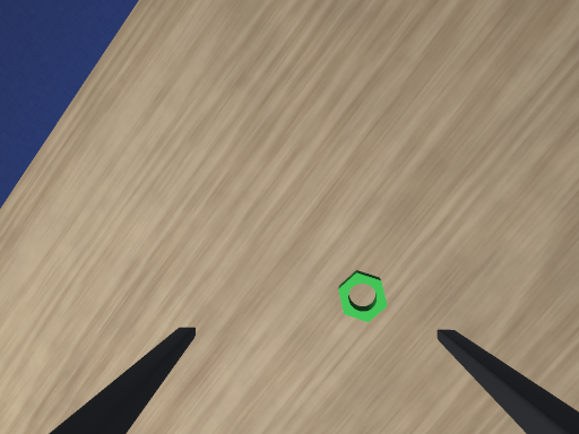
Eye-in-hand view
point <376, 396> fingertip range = 23 cm.
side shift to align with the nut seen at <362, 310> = Right by 5 cm.
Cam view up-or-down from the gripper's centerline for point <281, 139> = Up.
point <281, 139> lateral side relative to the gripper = Left.
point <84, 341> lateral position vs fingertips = Left by 24 cm.
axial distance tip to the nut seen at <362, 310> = 17 cm.
